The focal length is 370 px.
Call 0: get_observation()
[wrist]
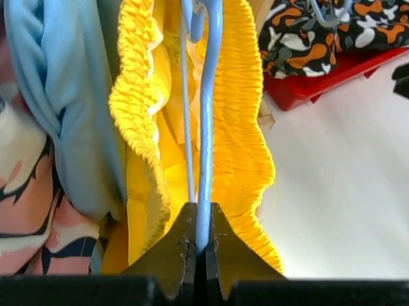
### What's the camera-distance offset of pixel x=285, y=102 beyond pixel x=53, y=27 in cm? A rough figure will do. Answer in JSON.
{"answer_cm": 45}

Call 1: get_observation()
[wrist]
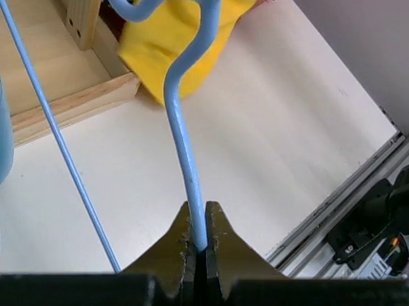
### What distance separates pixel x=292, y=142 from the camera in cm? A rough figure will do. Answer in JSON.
{"answer_cm": 64}

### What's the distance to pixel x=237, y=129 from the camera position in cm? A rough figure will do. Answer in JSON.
{"answer_cm": 60}

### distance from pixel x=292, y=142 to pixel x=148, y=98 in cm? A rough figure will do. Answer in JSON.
{"answer_cm": 26}

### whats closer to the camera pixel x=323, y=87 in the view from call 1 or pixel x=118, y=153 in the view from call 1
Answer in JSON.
{"answer": "pixel x=118, y=153 in the view from call 1"}

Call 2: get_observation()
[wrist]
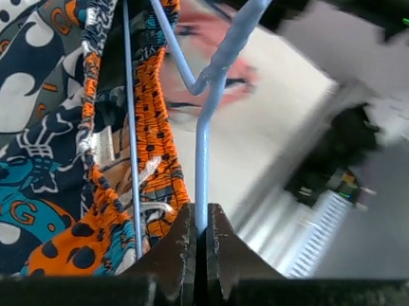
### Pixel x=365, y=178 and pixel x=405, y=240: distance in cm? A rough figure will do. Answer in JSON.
{"answer_cm": 13}

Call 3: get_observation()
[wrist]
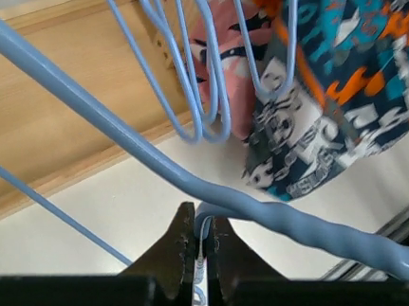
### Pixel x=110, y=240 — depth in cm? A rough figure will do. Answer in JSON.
{"answer_cm": 48}

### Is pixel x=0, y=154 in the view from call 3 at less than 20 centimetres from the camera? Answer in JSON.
{"answer": false}

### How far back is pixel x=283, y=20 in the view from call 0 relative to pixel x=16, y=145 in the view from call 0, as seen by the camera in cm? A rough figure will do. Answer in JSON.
{"answer_cm": 30}

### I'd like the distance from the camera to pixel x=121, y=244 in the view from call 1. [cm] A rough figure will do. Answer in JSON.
{"answer_cm": 46}

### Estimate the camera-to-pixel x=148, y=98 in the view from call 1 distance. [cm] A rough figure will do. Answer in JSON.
{"answer_cm": 56}

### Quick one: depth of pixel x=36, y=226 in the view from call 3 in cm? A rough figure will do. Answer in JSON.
{"answer_cm": 46}

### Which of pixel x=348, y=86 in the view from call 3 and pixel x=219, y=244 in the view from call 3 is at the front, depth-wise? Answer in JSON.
{"answer": "pixel x=219, y=244 in the view from call 3"}

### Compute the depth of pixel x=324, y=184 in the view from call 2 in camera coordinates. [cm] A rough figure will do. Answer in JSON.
{"answer_cm": 65}

